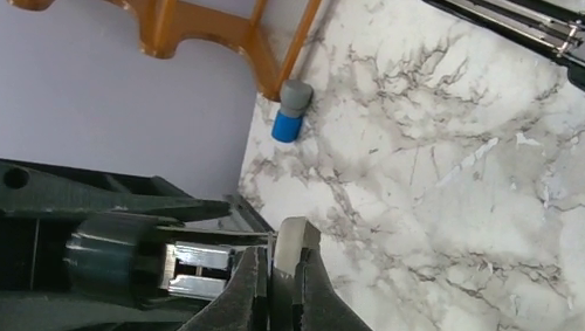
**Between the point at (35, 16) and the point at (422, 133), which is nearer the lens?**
point at (422, 133)

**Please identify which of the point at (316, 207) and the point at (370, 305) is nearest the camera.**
point at (370, 305)

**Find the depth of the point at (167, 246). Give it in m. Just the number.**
0.152

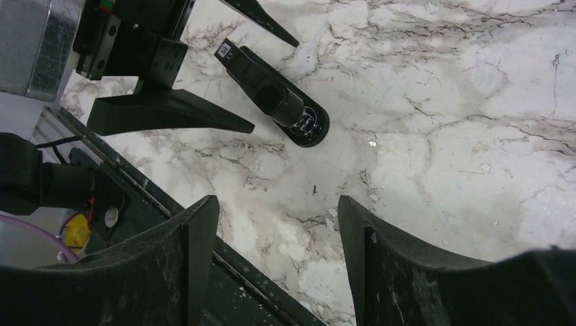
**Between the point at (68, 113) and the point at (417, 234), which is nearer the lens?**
point at (417, 234)

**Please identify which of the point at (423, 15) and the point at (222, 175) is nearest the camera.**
point at (423, 15)

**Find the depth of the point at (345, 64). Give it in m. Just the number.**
0.275

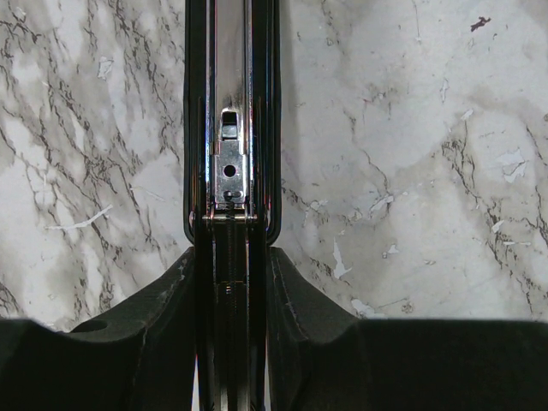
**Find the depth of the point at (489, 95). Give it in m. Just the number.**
0.177

